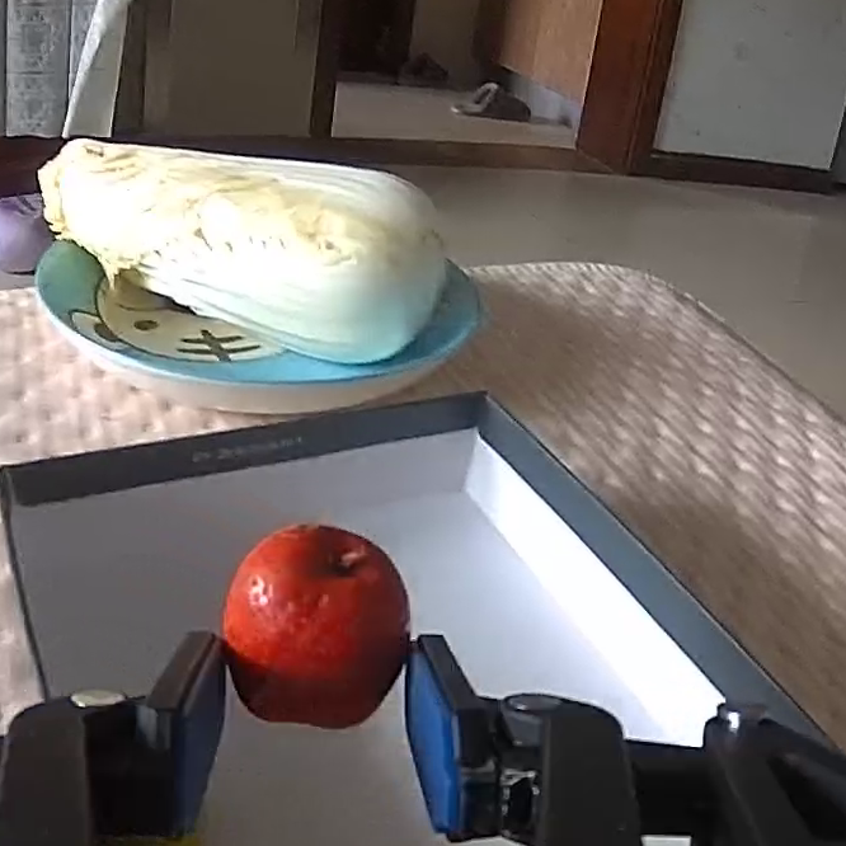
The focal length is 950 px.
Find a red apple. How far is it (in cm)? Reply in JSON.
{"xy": [315, 623], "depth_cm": 13.9}
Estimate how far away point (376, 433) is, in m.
0.326
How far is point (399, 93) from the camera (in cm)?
302.0
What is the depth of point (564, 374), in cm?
44.9
